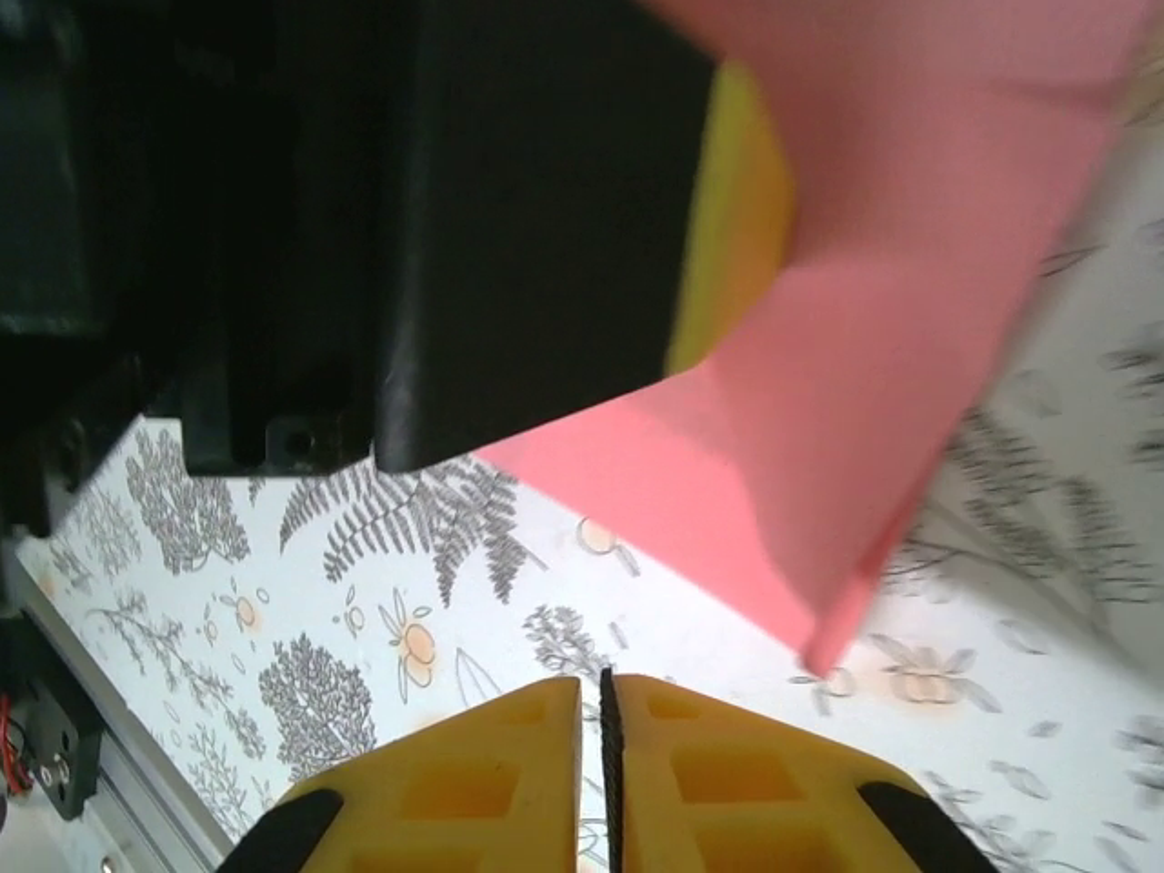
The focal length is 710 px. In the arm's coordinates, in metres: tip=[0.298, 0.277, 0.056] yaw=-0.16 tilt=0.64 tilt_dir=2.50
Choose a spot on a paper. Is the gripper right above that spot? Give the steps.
Paper: at (892, 311)
Going straight down, the gripper lands at: (731, 592)
Offset right in the image ≈ 0.026 m
Offset up in the image ≈ 0.051 m
Image right, in the arm's axes = (cos(yaw), sin(yaw)) = (cos(-0.16), sin(-0.16)) = (0.987, -0.159)
Image up, in the arm's axes = (-sin(yaw), cos(yaw)) = (0.159, 0.987)
Move = offset right × image right + offset up × image up = 0.026 × (0.987, -0.159) + 0.051 × (0.159, 0.987) = (0.034, 0.046) m
Target = tip + move = (0.298, 0.277) + (0.034, 0.046) = (0.332, 0.323) m
Distance to move = √(0.034² + 0.046²) = 0.057 m
Lined up (within 0.02 m)? 0.057 ≥ 0.02, so no
